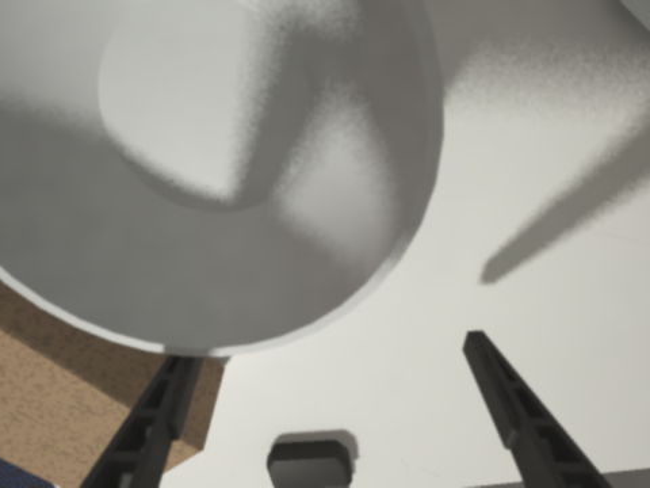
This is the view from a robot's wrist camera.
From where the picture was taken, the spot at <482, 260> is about 0.14 meters away.
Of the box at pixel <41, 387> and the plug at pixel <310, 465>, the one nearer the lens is the box.
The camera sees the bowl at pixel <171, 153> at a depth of 0.12 meters.
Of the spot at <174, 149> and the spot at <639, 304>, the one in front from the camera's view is the spot at <174, 149>.
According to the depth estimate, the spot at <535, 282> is 0.15 meters from the camera.
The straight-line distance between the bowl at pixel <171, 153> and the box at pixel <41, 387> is 0.08 meters.
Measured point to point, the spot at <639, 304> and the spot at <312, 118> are 0.13 meters apart.
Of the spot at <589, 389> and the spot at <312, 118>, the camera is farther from the spot at <589, 389>.
